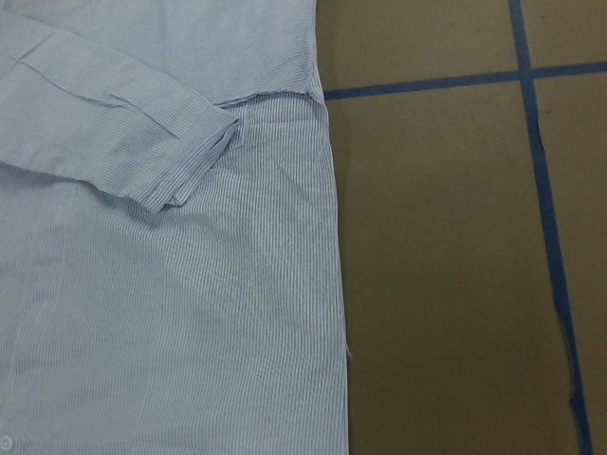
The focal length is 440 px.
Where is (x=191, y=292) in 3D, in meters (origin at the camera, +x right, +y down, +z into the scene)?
(-0.093, 0.054, 0.359)

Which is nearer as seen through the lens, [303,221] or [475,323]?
[475,323]

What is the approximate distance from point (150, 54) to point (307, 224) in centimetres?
25.8

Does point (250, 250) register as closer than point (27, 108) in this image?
Yes

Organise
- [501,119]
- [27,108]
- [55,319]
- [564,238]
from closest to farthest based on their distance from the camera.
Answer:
1. [564,238]
2. [501,119]
3. [55,319]
4. [27,108]

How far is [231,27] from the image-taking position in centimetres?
44.7

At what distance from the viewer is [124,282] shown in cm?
37.8

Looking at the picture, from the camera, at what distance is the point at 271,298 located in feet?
1.130

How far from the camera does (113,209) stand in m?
0.403

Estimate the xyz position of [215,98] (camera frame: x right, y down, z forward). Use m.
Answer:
(-0.084, -0.122, 0.417)

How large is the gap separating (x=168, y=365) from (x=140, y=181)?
0.161 m

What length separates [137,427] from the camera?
1.094 ft

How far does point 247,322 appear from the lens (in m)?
0.343

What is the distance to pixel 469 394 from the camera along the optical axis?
11.66 inches

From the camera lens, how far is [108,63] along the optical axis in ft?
1.508

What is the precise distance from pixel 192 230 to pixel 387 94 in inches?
8.21

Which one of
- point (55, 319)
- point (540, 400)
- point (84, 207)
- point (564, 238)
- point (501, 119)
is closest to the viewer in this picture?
point (540, 400)

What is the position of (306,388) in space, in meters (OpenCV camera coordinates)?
(0.002, 0.118, 0.318)

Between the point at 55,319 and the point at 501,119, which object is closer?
the point at 501,119

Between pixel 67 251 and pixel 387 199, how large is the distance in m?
0.289

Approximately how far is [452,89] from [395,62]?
0.190 ft

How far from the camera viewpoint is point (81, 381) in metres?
0.355

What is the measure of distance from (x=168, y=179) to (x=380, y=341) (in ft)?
0.735
